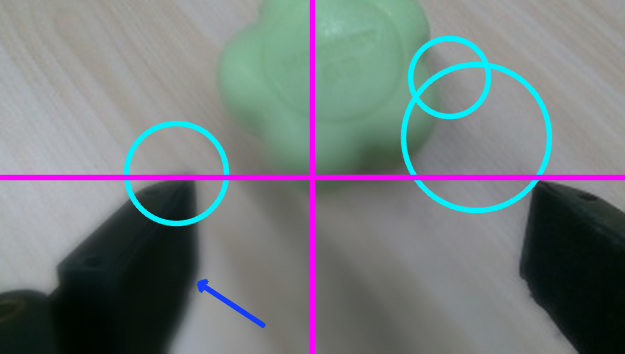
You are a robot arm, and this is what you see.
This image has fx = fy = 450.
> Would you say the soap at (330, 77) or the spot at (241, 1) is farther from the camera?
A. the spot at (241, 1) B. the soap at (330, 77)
A. the spot at (241, 1)
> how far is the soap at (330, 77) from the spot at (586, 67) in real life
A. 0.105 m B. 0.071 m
A. 0.105 m
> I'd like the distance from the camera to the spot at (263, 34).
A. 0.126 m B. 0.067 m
A. 0.126 m
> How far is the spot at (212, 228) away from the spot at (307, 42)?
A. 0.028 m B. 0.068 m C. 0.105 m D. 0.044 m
B. 0.068 m
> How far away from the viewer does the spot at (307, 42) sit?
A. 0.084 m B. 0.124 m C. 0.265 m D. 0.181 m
B. 0.124 m
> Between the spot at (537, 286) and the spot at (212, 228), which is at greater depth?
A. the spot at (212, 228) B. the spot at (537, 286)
A. the spot at (212, 228)
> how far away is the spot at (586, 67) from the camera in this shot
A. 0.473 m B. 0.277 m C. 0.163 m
C. 0.163 m
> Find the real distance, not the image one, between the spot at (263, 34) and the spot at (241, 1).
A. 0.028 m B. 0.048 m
B. 0.048 m
